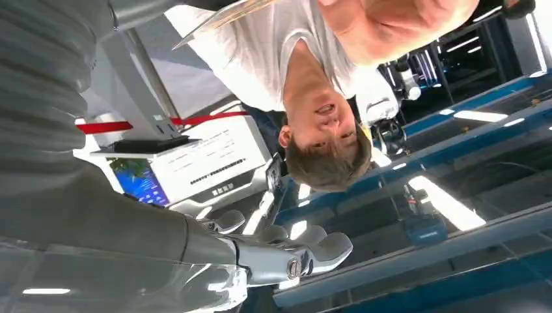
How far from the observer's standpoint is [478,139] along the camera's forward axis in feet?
11.836

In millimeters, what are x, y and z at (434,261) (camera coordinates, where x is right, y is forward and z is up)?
(1231, 2176, -803)

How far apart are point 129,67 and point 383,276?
7.573 feet

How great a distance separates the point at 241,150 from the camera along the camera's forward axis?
5948 millimetres

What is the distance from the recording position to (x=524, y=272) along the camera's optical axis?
5.872ft

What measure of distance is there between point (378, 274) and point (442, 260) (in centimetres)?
50.8

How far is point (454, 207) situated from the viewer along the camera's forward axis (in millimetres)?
2463

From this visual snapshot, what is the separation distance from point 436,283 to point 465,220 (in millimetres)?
671

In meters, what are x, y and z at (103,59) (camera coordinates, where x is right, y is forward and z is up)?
(-0.736, 1.187, 0.423)

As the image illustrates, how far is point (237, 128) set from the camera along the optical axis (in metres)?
5.880

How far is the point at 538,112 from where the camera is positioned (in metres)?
3.399

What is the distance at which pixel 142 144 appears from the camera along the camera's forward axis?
1246 millimetres

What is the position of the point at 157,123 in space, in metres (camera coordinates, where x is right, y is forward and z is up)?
(-0.532, 1.263, 0.157)

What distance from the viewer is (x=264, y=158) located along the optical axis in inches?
234.81

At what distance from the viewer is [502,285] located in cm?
180.6
